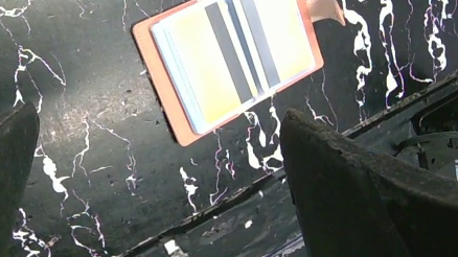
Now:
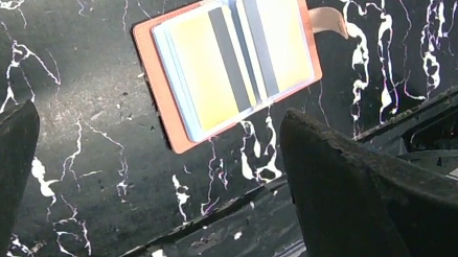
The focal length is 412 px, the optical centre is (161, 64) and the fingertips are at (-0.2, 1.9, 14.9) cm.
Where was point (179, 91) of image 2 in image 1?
[181, 86]
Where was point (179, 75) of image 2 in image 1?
[180, 70]
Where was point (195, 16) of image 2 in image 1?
[192, 12]
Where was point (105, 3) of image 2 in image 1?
[104, 5]
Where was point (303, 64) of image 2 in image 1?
[304, 53]
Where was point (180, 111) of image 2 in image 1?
[183, 105]
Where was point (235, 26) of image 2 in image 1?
[233, 20]
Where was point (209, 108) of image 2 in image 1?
[211, 100]
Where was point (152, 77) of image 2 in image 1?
[153, 74]
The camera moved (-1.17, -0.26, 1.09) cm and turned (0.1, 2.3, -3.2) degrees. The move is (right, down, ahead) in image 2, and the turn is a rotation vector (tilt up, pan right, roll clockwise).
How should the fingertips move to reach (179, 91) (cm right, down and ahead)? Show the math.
In image 1: (181, 86)
Lens distortion: small
With the camera's turn undone = (181, 86) rotated by (-0.1, -2.3, 3.2) degrees = (163, 87)
Shift in x = 163 - 179 = -16 px
Pixels from centre = 163 - 161 = 2 px
Depth = (focal length · move right - pixels from centre · move ahead) / shift = (412 · (-1.17) - 2 · 1.09) / (-16) = (-482.04 - 2.18) / (-16) = -484.22 / (-16) = 30.3 cm
Right of the camera = (x - centre x) · depth / focal length = (179 - 161) · 30.3 / 412 = 1.3 cm
Down from the camera = (y - centre y) · depth / focal length = (91 - 64) · 30.3 / 412 = 2.0 cm
From the fingertips = (right, down, depth) - fingertips = (1.3, 2.0, 30.3) - (-0.2, 1.9, 14.9) = (1.5, 0.1, 15.4) cm
Between the fingers? no
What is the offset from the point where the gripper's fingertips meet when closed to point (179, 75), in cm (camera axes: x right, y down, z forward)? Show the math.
In image 1: (180, 70)
Lens distortion: small
With the camera's turn undone = (180, 70) rotated by (-0.1, -2.3, 3.2) degrees = (163, 71)
Shift in x = 163 - 179 = -16 px
Pixels from centre = 163 - 161 = 2 px
Depth = (focal length · move right - pixels from centre · move ahead) / shift = (412 · (-1.17) - 2 · 1.09) / (-16) = (-482.04 - 2.18) / (-16) = -484.22 / (-16) = 30.3 cm
Right of the camera = (x - centre x) · depth / focal length = (179 - 161) · 30.3 / 412 = 1.3 cm
Down from the camera = (y - centre y) · depth / focal length = (75 - 64) · 30.3 / 412 = 0.8 cm
From the fingertips = (right, down, depth) - fingertips = (1.3, 0.8, 30.3) - (-0.2, 1.9, 14.9) = (1.5, -1.1, 15.4) cm
Between the fingers? no
